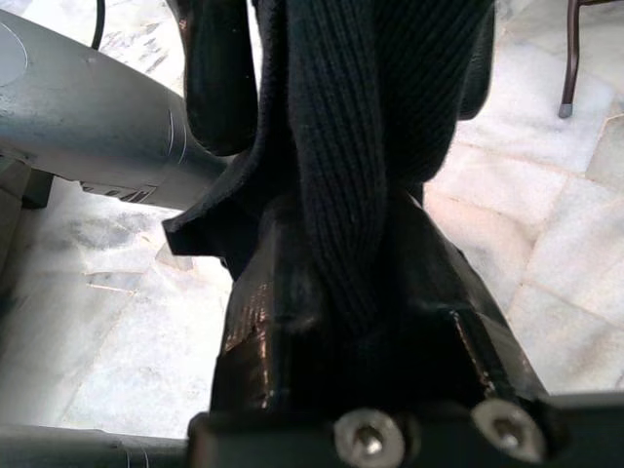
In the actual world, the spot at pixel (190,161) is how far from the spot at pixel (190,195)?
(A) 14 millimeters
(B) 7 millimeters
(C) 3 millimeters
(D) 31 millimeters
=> (D)
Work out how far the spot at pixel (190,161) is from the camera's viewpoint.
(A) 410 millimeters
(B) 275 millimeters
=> (B)
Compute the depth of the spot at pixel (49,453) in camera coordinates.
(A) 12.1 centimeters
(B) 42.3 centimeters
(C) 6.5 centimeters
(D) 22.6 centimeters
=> (D)
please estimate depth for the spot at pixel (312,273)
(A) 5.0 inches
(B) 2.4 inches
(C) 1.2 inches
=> (B)
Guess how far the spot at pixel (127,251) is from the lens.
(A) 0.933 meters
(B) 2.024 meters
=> (A)
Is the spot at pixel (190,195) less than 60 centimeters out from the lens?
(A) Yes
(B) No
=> (A)
